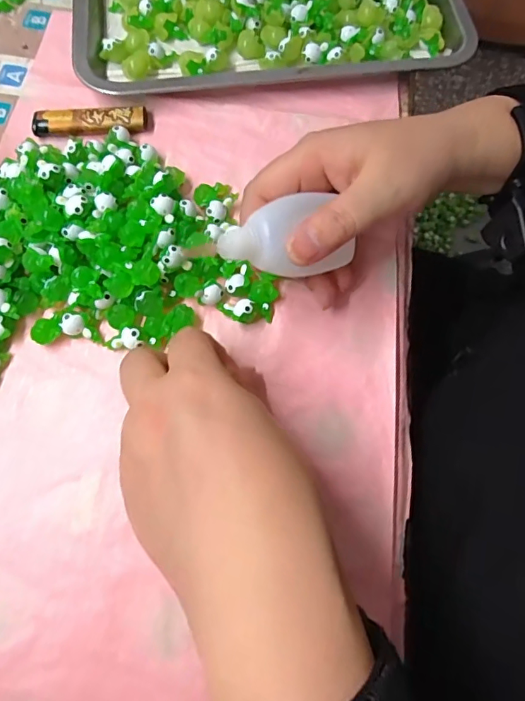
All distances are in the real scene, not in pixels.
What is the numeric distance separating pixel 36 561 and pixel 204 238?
19.9 centimetres

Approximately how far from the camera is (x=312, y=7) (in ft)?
1.110

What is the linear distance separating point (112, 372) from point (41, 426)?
1.91 inches

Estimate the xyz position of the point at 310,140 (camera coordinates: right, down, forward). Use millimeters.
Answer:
(26, -116, 249)

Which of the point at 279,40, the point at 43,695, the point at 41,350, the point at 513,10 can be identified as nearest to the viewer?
the point at 43,695

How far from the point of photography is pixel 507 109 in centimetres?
26.0

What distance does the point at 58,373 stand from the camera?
0.976 feet

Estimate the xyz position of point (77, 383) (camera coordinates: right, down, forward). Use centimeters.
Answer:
(-11.1, 1.6, 29.7)

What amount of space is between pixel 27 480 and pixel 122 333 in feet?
0.308

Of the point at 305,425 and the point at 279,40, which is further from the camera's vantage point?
the point at 279,40

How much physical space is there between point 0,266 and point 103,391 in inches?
3.83

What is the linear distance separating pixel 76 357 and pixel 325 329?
155 mm

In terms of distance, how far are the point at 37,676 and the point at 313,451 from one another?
0.566 ft

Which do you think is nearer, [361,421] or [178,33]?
[361,421]

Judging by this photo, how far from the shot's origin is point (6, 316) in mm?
286

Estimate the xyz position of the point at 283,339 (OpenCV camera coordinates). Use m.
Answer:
(0.013, -0.010, 0.307)

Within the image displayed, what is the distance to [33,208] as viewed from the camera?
0.957 ft

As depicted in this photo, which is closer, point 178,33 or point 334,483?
point 334,483

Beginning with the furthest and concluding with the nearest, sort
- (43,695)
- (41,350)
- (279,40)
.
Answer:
(279,40) → (41,350) → (43,695)

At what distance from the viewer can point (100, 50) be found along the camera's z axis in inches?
13.50

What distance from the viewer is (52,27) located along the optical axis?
353 mm

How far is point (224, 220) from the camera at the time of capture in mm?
314

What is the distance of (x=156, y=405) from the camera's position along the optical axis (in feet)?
0.725
